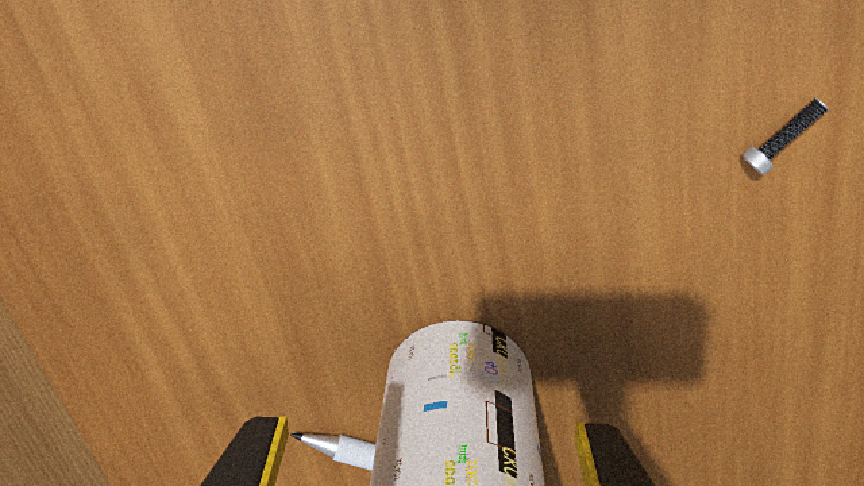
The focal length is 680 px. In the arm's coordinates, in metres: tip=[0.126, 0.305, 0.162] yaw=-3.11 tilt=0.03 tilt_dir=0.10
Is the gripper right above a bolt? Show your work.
Bolt: at (785, 137)
Going straight down, the gripper lands at: (447, 190)
Gap right in the image ~ 0.101 m
Gap up in the image ~ 0.024 m
Image right, in the arm's axes = (cos(yaw), sin(yaw)) = (cos(-3.11), sin(-3.11)) = (-1.000, -0.032)
Image up, in the arm's axes = (-sin(yaw), cos(yaw)) = (0.032, -1.000)
Move = gap right * image right + gap up * image up = 0.101 * (-1.000, -0.032) + 0.024 * (0.032, -1.000) = (-0.100, -0.027) m
Goal = tip + move = (0.126, 0.305) + (-0.100, -0.027) = (0.026, 0.278) m
Length of the move = sqrt((-0.100)**2 + (-0.027)**2) = 0.104 m
Lined up (within 0.02 m)? 0.104 >= 0.02, so no
